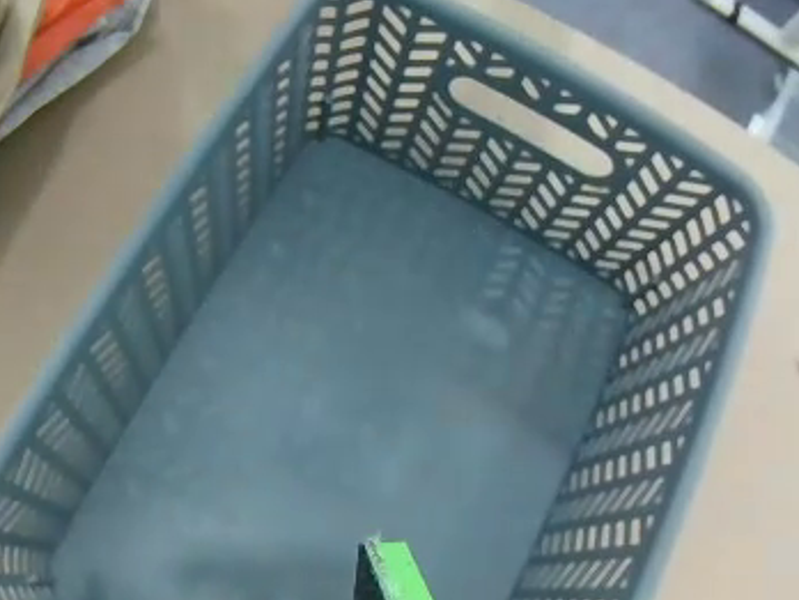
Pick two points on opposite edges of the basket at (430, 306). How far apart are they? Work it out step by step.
Actual span ≈ 22.1 cm
Edge pixels: (120, 262), (658, 576)
Span in the image = √((658 - 120)² + (576 - 262)²) = 623 px
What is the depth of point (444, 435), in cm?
40.4
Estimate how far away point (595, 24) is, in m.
1.589
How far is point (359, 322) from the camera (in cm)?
41.6
